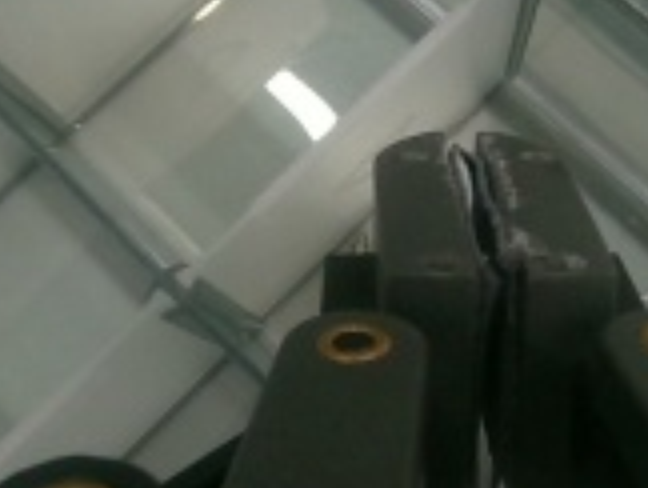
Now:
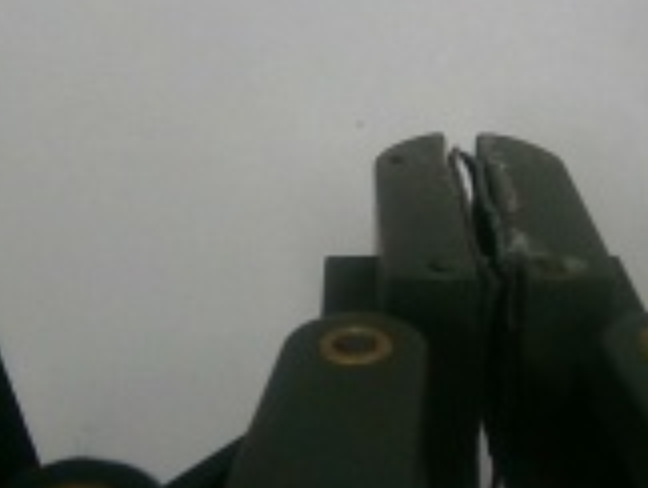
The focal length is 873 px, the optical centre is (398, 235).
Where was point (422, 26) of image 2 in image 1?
out of view
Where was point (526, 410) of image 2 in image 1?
on the gripper
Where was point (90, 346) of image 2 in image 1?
out of view
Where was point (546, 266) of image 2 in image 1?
on the gripper
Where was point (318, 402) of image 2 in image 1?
on the gripper
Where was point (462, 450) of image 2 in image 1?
on the gripper
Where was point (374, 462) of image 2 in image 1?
on the gripper
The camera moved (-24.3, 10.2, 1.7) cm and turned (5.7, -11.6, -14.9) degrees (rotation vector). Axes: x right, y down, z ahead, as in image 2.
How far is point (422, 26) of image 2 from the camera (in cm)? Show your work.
Same point in image 1: out of view, so can't triangulate
Depth: about 15.1 cm
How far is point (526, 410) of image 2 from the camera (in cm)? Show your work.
Same point in image 1: it moves with the camera, so can't triangulate
Depth: about 8.2 cm
